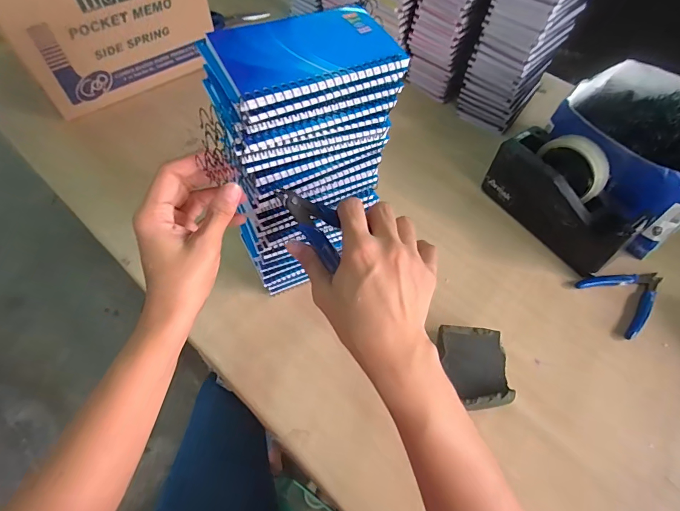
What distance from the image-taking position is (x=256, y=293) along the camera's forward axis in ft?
1.67

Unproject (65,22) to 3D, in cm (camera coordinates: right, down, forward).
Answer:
(-42.7, -36.3, 59.7)

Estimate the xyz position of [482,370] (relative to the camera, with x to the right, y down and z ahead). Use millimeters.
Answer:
(163, 131, 440)

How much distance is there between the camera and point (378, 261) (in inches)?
10.74

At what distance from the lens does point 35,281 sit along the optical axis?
170.7 centimetres

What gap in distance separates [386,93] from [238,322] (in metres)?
0.32

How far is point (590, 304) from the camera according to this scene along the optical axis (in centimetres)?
52.8

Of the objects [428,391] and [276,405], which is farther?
[276,405]

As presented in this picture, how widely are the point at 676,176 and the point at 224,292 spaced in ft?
1.92

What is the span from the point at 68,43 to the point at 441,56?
2.044 feet

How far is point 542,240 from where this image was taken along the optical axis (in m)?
0.57

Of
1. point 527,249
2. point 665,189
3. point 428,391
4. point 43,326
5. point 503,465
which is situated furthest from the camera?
point 43,326

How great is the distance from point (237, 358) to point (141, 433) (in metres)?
0.15

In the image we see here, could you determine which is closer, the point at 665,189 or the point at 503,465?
the point at 503,465

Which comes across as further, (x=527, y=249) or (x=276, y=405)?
(x=527, y=249)

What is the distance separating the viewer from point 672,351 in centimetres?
49.6

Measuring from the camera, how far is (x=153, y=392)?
31.1cm

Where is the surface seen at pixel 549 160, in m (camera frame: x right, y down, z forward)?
(0.297, -0.136, 0.546)

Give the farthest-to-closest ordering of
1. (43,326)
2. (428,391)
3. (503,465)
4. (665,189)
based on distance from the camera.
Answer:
(43,326), (665,189), (503,465), (428,391)

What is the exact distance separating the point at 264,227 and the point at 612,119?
539mm

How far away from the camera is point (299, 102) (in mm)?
277

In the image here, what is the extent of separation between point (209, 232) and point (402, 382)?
0.18 m

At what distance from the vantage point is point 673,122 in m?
0.55
